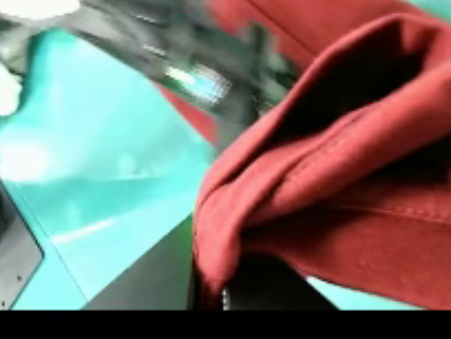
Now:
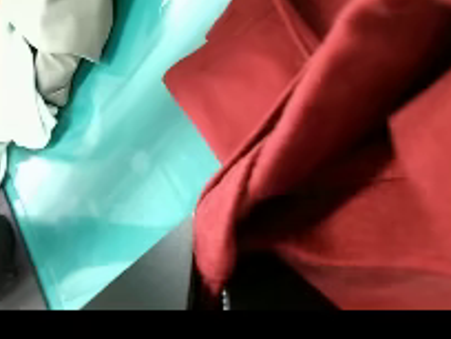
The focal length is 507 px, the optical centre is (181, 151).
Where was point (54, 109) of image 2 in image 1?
[18, 77]
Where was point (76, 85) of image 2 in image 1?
[34, 55]
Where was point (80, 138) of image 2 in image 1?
[43, 98]
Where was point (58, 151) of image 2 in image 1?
[27, 114]
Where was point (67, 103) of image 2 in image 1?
[28, 70]
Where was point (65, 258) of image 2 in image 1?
[45, 199]
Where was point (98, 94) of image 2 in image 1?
[53, 58]
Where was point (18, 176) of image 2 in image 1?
out of view
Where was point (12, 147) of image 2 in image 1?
out of view
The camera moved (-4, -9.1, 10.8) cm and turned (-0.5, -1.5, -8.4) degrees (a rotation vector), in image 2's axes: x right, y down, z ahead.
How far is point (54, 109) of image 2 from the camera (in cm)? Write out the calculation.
Same point in image 1: (18, 77)
Lens distortion: small
With the camera's turn undone = (18, 77) rotated by (0.5, 1.5, 8.4) degrees = (45, 51)
Disparity in y = 51 - 109 = -58 px
Pixels from centre = 51 - 151 = -100 px
Depth = (focal length × move down - pixels from centre × move ahead) / disparity = (507 × (-9.1) - (-100) × 10.8) / (-58) = (-4613.7 - (-1080)) / (-58) = -3533.7 / (-58) = 60.9 cm
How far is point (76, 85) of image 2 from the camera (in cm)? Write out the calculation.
Same point in image 1: (34, 55)
Lens distortion: small
With the camera's turn undone = (34, 55) rotated by (0.5, 1.5, 8.4) degrees = (64, 32)
Disparity in y = 32 - 85 = -53 px
Pixels from centre = 32 - 151 = -119 px
Depth = (focal length × move down - pixels from centre × move ahead) / disparity = (507 × (-9.1) - (-119) × 10.8) / (-53) = (-4613.7 - (-1285.2)) / (-53) = -3328.5 / (-53) = 62.8 cm
